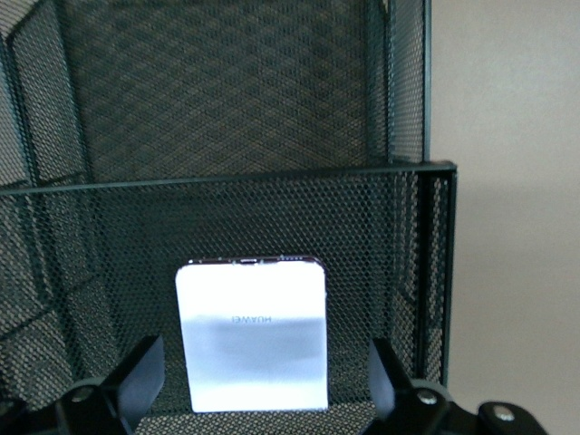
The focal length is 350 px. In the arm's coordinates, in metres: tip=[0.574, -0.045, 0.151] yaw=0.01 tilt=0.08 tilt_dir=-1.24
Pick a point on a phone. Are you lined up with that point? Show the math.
Phone: pixel (252, 336)
Going straight down, the gripper lands at: (269, 330)
Offset right in the image: about -0.009 m
Offset up in the image: about -0.004 m
Image right, in the arm's axes = (cos(yaw), sin(yaw)) = (cos(0.01), sin(0.01)) = (1.000, 0.010)
Image up, in the arm's axes = (-sin(yaw), cos(yaw)) = (-0.010, 1.000)
Move = offset right * image right + offset up * image up = -0.009 * (1.000, 0.010) + (-0.004) * (-0.010, 1.000) = (-0.009, -0.004) m
New position = tip + move = (0.574, -0.045) + (-0.009, -0.004) = (0.565, -0.049) m
Length of the move = sqrt((-0.009)^2 + (-0.004)^2) = 0.010 m
Lined up (within 0.02 m)? 0.010 < 0.02, so yes
